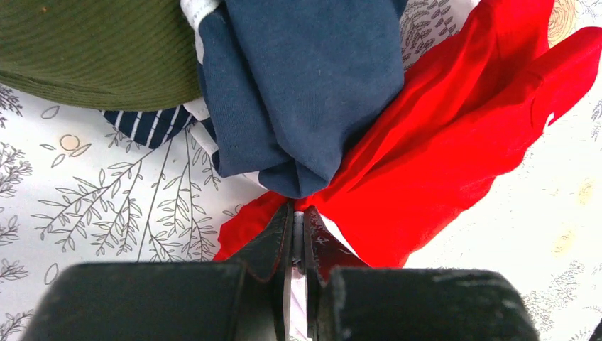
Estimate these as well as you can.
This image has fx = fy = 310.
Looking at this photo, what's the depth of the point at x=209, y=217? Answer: roughly 15.9 centimeters
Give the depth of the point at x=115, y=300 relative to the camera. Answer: roughly 3.1 centimeters
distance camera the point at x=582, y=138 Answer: roughly 22.6 centimeters
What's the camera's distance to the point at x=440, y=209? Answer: roughly 16.3 centimeters
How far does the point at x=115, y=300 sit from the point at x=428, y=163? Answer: roughly 14.3 centimeters
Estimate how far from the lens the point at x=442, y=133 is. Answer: roughly 14.5 centimeters
